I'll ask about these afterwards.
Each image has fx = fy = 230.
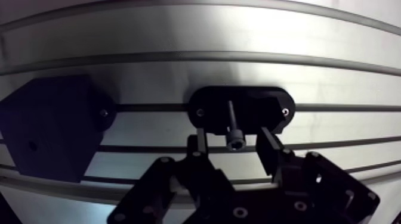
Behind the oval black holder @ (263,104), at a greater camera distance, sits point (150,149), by 4.2 centimeters.
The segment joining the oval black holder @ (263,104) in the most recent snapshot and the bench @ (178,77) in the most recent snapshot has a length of 8.1 centimeters.
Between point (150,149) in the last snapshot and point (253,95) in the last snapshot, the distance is 12.3 centimeters.
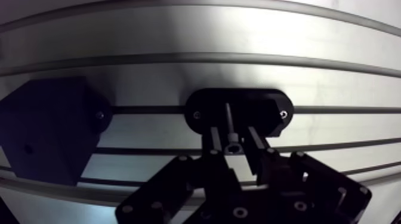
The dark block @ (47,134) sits 14.7 centimeters from the camera.
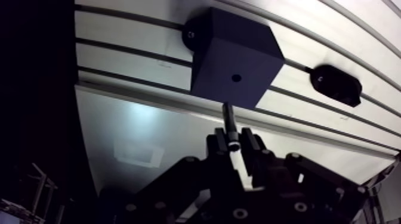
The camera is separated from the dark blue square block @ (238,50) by 19.7 centimeters.
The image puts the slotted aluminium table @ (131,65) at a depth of 30.2 centimeters.
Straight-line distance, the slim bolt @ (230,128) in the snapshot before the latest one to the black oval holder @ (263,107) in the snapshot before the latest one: 4.1 centimeters.
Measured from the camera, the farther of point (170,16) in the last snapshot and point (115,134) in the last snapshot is point (115,134) in the last snapshot.
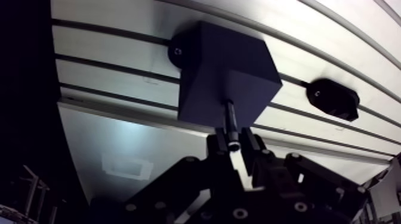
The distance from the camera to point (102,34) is 22.5 centimeters.
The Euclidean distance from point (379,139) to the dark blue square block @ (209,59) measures 46.3 centimeters.
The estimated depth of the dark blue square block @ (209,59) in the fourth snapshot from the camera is 17.5 centimeters.
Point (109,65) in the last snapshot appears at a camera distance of 26.4 centimeters.
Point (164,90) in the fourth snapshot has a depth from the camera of 29.0 centimeters.
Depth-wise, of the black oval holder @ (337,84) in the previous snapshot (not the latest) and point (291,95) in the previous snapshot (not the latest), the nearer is the black oval holder @ (337,84) in the previous snapshot (not the latest).
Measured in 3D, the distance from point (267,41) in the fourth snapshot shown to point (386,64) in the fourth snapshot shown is 19.6 centimeters.
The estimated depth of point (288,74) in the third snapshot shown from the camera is 29.7 centimeters.
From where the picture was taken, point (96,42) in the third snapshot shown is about 27.9 centimeters away.
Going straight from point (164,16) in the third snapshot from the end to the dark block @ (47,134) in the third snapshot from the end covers 13.1 centimeters.
